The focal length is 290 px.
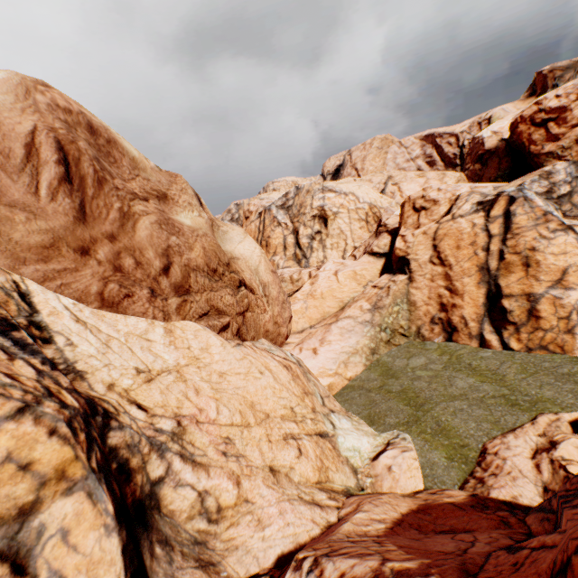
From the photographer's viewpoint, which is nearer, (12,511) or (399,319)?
(12,511)

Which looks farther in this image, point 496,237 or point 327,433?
point 496,237

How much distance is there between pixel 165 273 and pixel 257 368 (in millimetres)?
4407

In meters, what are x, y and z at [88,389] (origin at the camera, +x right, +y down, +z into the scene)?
(-4.07, 2.05, 5.88)

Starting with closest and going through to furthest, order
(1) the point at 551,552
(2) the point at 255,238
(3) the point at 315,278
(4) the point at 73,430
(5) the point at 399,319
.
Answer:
(1) the point at 551,552
(4) the point at 73,430
(5) the point at 399,319
(3) the point at 315,278
(2) the point at 255,238

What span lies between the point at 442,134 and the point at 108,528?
86293 mm

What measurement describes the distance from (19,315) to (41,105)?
20.3ft

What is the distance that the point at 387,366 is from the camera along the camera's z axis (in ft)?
47.8

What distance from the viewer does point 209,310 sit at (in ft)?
36.1

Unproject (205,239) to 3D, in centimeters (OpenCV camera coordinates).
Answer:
(-362, -213, 1251)

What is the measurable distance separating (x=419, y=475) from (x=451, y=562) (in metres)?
5.79

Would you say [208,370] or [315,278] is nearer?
[208,370]

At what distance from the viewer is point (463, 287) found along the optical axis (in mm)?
14648

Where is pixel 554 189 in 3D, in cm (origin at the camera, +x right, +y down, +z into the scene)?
(1261, -473, 1370)

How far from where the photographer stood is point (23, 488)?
136 inches

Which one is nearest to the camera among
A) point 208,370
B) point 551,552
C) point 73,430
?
point 551,552

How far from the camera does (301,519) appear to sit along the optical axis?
5586mm

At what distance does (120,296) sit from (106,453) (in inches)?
187

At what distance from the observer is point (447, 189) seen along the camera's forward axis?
721 inches

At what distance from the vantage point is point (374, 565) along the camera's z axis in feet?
9.45

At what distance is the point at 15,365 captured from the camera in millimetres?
4434

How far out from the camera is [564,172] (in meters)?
14.0

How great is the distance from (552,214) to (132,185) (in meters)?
17.3
